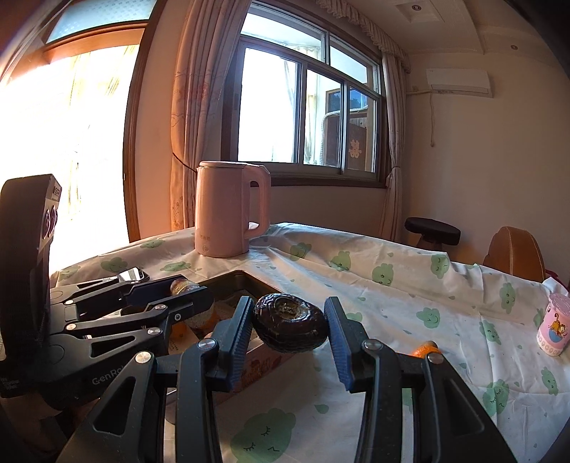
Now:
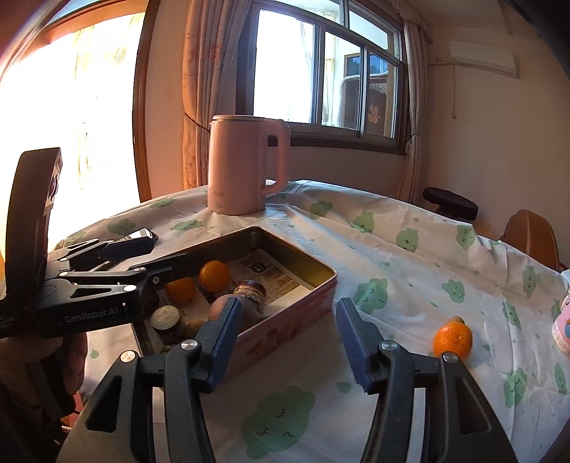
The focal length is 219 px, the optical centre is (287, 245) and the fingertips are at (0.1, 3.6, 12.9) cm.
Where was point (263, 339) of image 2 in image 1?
[247, 369]
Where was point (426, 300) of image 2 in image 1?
[400, 329]
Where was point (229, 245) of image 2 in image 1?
[216, 287]
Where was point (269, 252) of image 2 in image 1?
[252, 293]
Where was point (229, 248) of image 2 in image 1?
[215, 290]
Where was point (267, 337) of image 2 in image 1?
[250, 367]
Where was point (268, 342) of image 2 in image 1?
[252, 372]
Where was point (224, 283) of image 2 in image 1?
[212, 321]
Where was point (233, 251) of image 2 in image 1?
[219, 292]
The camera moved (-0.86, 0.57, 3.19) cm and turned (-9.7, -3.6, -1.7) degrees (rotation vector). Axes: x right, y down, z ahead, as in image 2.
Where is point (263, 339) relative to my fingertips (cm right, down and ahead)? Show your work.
Same point in image 1: (247, 369)
Lens distortion: too large to triangulate
Estimated depth ≈ 16.6 cm
Right of the camera ≈ -1.9 cm
Down from the camera ≈ 7.6 cm
Offset = (right, down, depth) - fingertips = (-1.9, 7.6, 16.6) - (0.1, 3.6, 12.9) = (-2.0, 4.0, 3.7) cm
Is that point where the fingertips would close? no
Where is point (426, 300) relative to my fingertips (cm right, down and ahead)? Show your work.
Same point in image 1: (400, 329)
Lens distortion: too large to triangulate
Estimated depth ≈ 24.4 cm
Right of the camera ≈ 18.7 cm
Down from the camera ≈ 7.4 cm
Offset = (right, down, depth) - fingertips = (18.7, 7.4, 24.4) - (0.1, 3.6, 12.9) = (18.6, 3.8, 11.5) cm
Is that point where the fingertips would close? no
